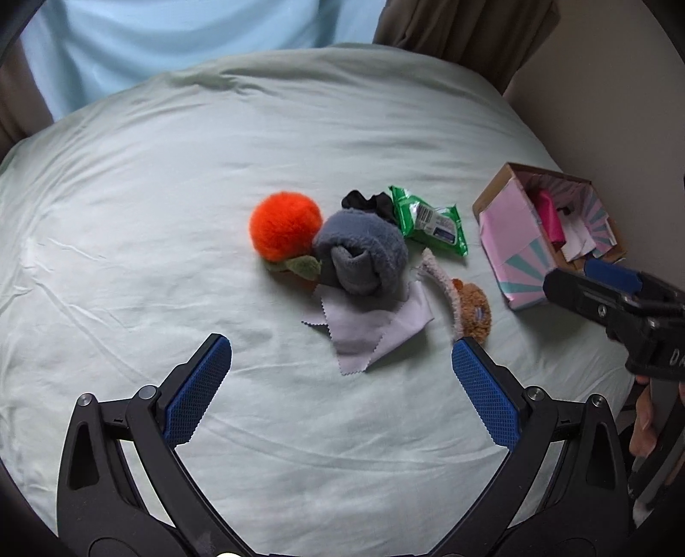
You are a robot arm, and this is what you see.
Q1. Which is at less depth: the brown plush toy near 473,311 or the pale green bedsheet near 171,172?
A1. brown plush toy

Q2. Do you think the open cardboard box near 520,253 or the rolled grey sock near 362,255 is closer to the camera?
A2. rolled grey sock

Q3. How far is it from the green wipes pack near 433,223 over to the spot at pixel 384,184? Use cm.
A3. 9.8

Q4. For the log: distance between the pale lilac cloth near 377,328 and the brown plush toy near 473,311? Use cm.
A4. 10.5

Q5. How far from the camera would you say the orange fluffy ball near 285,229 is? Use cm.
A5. 23.1

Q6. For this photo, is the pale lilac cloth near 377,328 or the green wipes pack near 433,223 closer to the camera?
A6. pale lilac cloth

